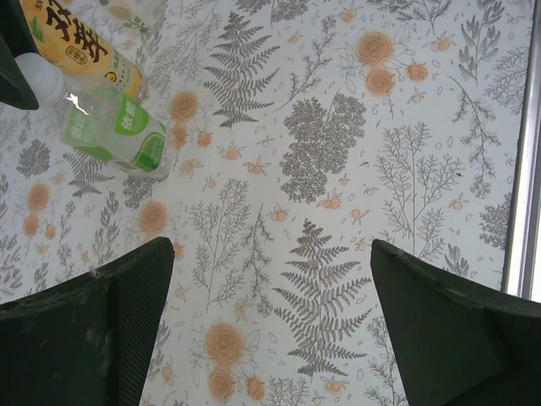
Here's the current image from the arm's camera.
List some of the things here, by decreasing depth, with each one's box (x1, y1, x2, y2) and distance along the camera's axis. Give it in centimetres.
orange bottle: [19, 0, 147, 101], 32.8 cm
clear plastic bottle: [15, 53, 169, 177], 27.1 cm

